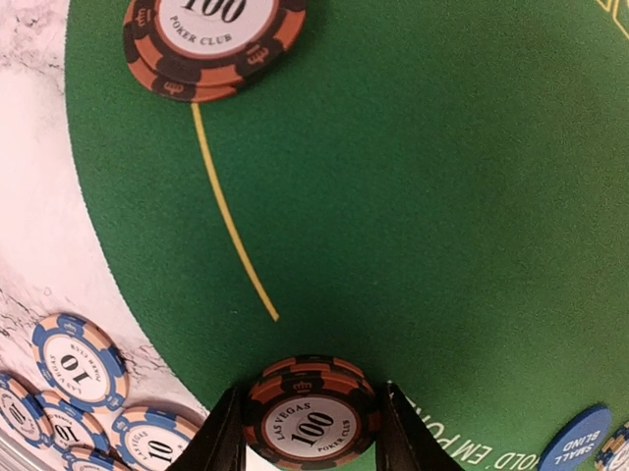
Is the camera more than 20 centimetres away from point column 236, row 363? No
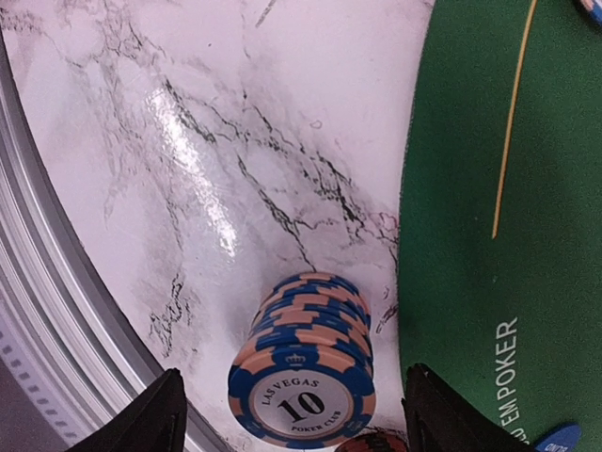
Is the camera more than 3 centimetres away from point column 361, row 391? Yes
